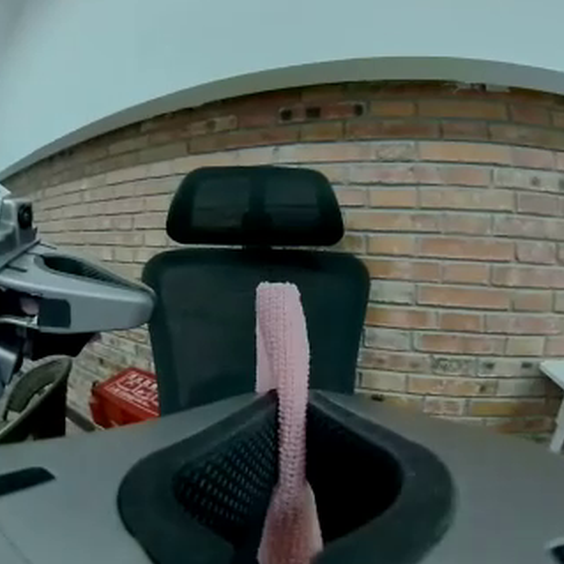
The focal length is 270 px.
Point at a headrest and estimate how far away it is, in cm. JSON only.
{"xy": [223, 205], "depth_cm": 55.2}
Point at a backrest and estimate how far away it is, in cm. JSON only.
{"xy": [204, 322], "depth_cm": 59.6}
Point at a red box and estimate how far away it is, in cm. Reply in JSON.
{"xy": [121, 400], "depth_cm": 72.2}
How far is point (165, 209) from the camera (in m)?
0.857
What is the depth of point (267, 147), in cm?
74.7
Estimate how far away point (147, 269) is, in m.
0.599
